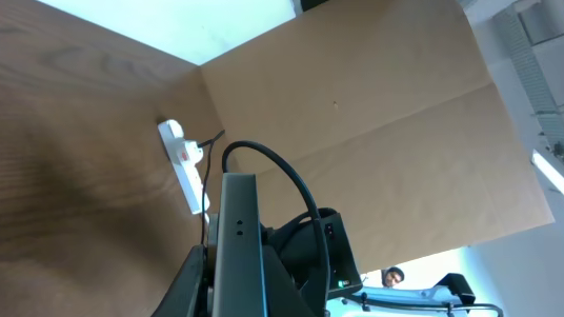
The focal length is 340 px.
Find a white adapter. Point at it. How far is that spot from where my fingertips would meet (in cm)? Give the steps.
Where the fingertips would meet: pixel (240, 264), depth ≈ 9.5 cm
White adapter: pixel (185, 154), depth ≈ 70.5 cm
Forward = object depth - fingertip depth = 70.5 - 9.5 = 61.0 cm
Right of the fingertips ≈ -11.8 cm
Down from the fingertips ≈ -1.2 cm
Straight-line distance = √(forward² + right² + down²) = √(61.0² + (-11.8)² + (-1.2)²) = 62.1 cm
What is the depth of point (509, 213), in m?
0.900
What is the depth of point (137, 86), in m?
0.721
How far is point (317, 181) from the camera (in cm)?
105.8
